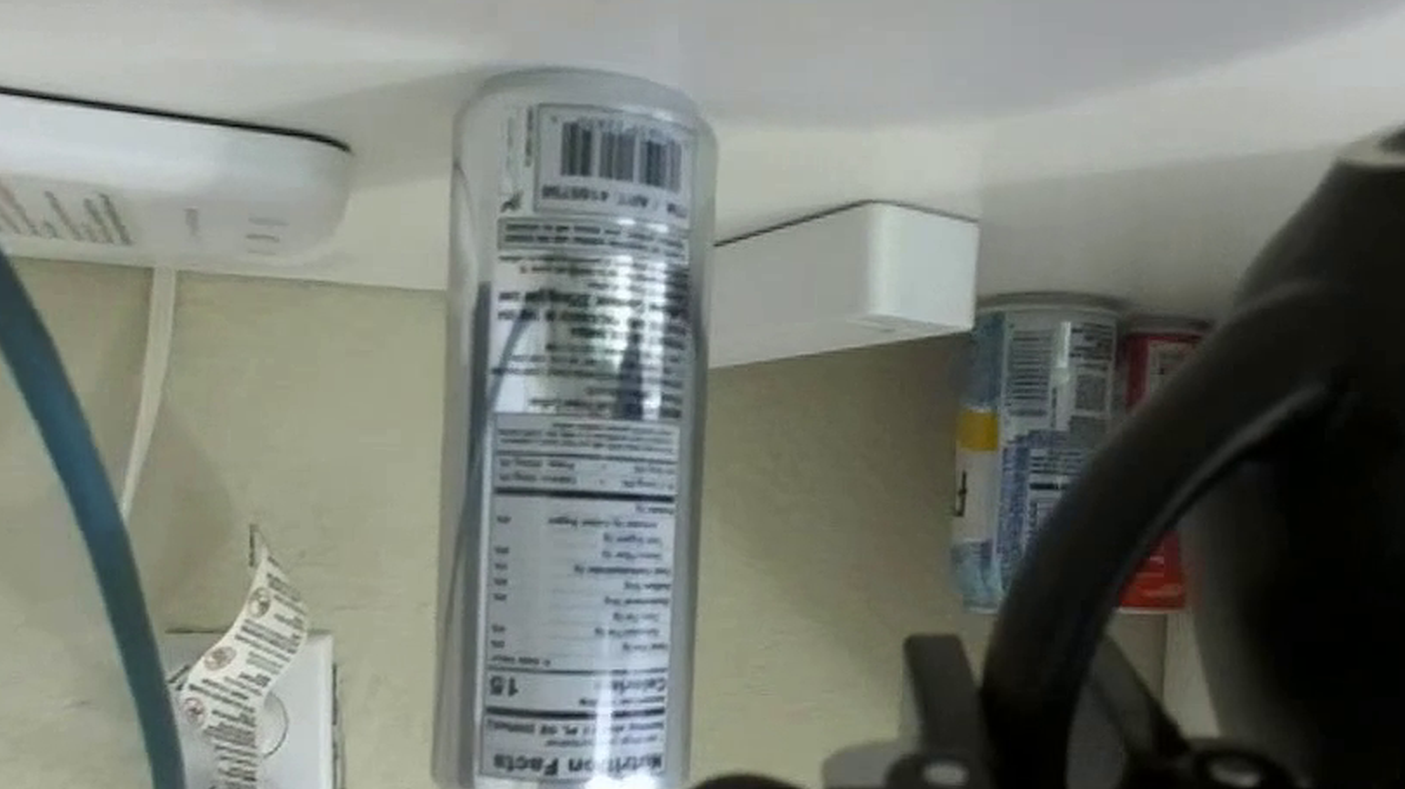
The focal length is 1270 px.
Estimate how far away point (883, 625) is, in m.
0.589
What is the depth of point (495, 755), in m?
0.257
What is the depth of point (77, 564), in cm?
51.3
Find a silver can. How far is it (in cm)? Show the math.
Position in the image: (580, 144)
Opposite edges: (445, 448), (699, 459)
Size in the image = √((699 - 445)² + (459 - 448)²) = 254 px
Actual size ≈ 5.2 cm
Distance from the camera = focal length × actual size / size in the image = 1270 × 5.2 / 254 = 26.0 cm
